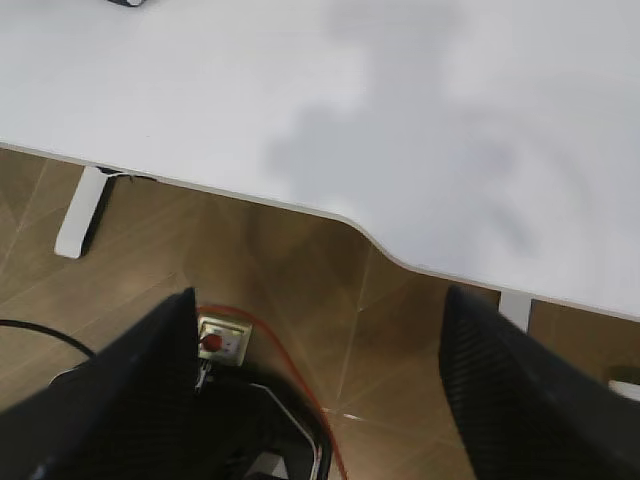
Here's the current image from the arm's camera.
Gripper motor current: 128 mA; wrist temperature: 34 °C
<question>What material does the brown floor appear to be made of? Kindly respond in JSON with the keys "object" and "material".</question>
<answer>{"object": "floor", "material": "wood or wood-look tile"}</answer>
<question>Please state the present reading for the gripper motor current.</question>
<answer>128 mA</answer>
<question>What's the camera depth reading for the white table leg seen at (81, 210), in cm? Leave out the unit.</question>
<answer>126.0</answer>
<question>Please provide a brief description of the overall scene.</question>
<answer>The view looks down on a white tabletop with a curved front edge, above a brown floor. Below the table edge are a red-orange cable, a black cable, a small box with a red button and a dark object with pale edging. Two dark, blurred gripper fingers appear in the lower part of the view.</answer>
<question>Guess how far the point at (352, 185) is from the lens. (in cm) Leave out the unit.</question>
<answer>35.2</answer>
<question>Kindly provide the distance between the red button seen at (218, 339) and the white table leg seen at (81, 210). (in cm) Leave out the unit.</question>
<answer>49.9</answer>
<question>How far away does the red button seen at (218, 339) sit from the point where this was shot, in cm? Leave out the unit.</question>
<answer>112.7</answer>
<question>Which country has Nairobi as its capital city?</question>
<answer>Kenya</answer>
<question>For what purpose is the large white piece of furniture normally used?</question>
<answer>It is normally used as a flat surface on which to work or place objects.</answer>
